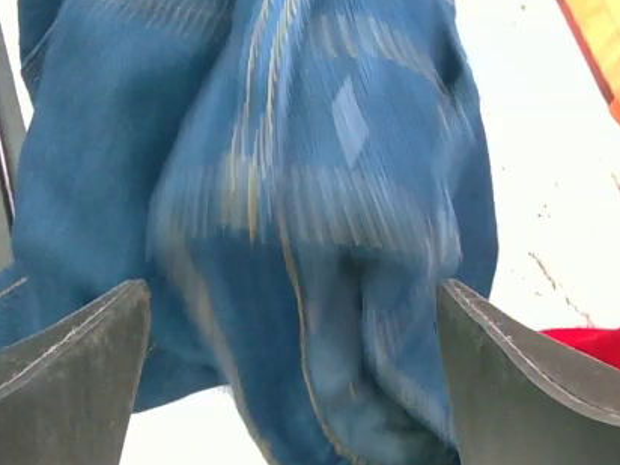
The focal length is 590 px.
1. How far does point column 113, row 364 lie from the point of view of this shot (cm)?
About 12.4 cm
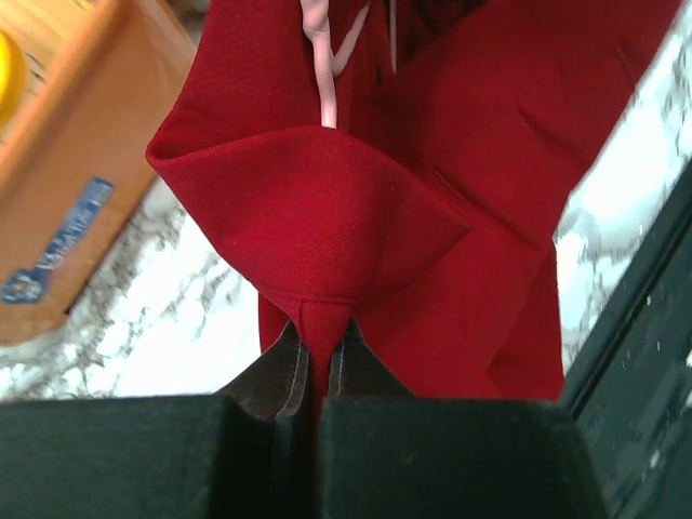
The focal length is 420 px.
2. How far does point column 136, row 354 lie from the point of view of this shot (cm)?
About 40.5 cm
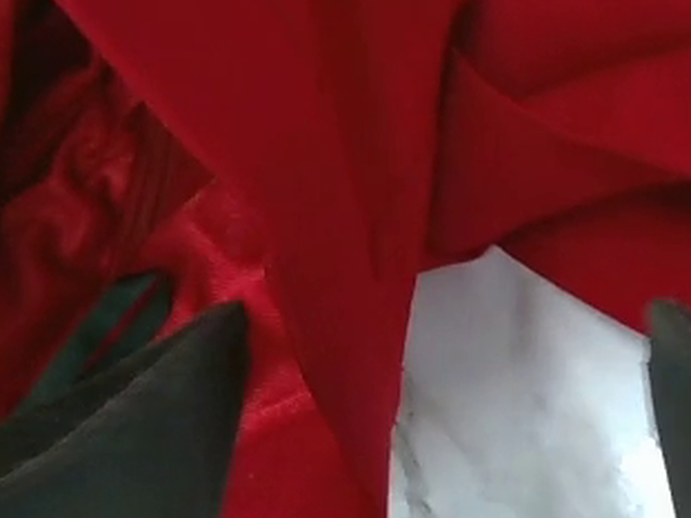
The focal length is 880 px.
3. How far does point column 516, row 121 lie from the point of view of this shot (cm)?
About 19.3 cm
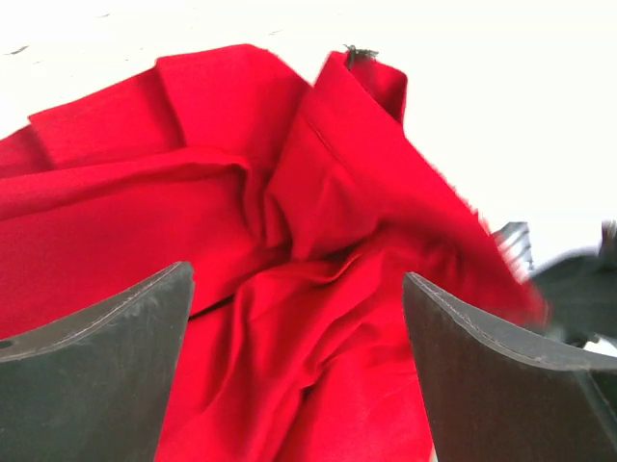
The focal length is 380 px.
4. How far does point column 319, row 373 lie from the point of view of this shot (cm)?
About 26.9 cm
